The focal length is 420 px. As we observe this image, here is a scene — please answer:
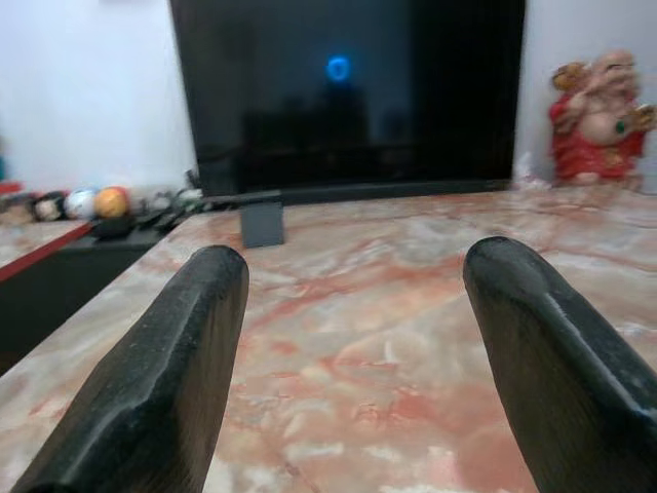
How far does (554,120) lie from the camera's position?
50.88 inches

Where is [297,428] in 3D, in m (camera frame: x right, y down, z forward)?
(-0.024, 0.122, 0.279)

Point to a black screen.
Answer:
[349, 92]

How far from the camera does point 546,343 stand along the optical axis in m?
0.07

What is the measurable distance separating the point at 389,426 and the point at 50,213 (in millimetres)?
1551

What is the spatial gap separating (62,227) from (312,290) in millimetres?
650

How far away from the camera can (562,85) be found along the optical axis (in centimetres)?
131.2

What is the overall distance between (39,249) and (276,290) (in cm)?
51.2

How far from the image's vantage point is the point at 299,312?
43.0cm

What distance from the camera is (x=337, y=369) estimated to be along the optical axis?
336 millimetres

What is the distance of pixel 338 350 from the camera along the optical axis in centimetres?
36.1

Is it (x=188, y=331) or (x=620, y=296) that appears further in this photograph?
(x=620, y=296)

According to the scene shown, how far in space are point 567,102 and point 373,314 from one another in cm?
120.2

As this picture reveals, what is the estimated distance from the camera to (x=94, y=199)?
1.45 meters

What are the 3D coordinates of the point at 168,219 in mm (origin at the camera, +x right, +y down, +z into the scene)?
(-529, -89, 1347)

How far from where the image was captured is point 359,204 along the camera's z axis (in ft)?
2.75

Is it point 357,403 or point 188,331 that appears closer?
point 188,331

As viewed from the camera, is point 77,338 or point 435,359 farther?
point 77,338
